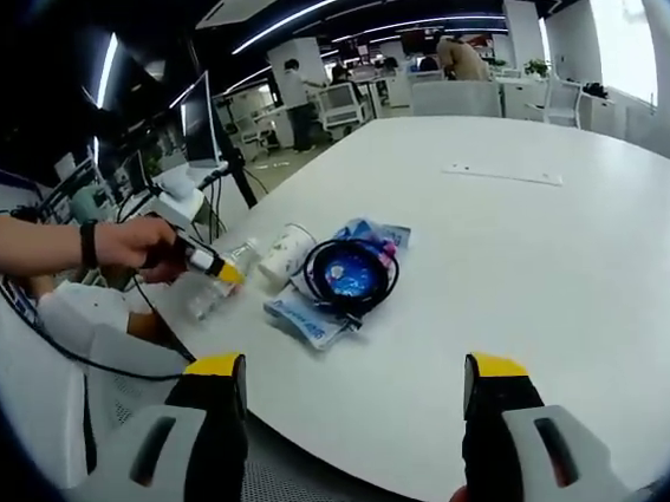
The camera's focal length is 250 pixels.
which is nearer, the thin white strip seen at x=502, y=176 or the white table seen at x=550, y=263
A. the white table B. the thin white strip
A. the white table

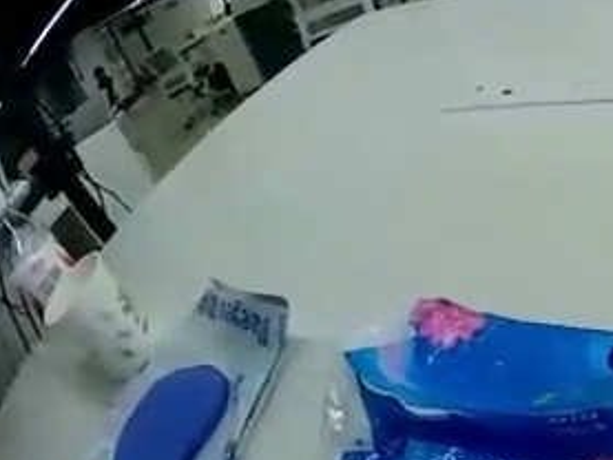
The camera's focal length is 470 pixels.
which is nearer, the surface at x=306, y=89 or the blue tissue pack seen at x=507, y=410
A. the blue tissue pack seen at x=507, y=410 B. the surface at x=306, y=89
A. the blue tissue pack seen at x=507, y=410

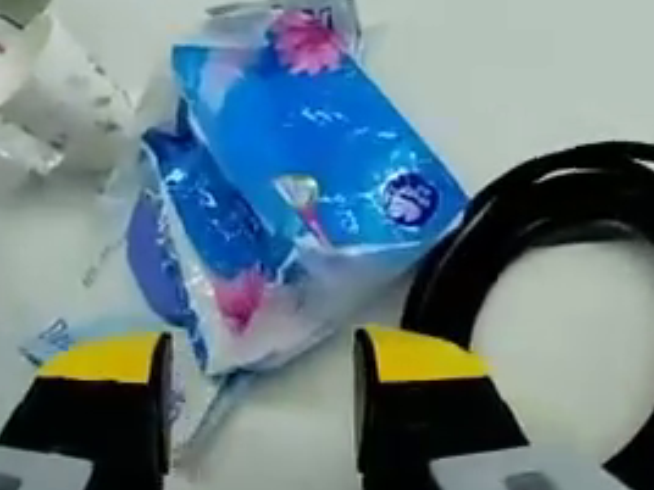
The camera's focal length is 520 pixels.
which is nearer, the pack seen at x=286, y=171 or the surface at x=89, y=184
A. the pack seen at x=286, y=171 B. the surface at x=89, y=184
A. the pack seen at x=286, y=171

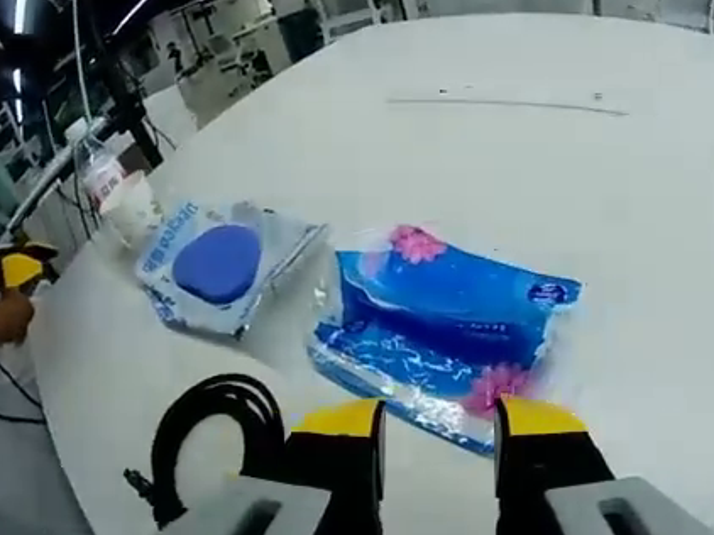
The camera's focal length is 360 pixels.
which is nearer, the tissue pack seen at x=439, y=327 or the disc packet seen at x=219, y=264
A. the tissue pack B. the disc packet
A. the tissue pack

